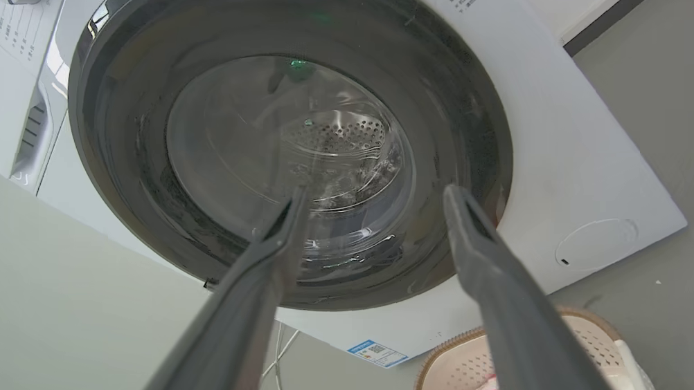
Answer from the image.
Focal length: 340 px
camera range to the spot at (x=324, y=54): 32 cm
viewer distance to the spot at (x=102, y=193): 45 cm
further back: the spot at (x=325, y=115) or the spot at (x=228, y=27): the spot at (x=325, y=115)
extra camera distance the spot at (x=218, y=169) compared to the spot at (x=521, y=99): 14 cm
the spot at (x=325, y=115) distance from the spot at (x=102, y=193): 30 cm
